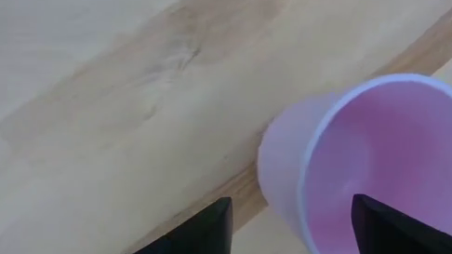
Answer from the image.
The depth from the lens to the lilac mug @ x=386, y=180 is 18 cm.
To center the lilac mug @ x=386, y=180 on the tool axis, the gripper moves 6 cm to the right and 2 cm down.
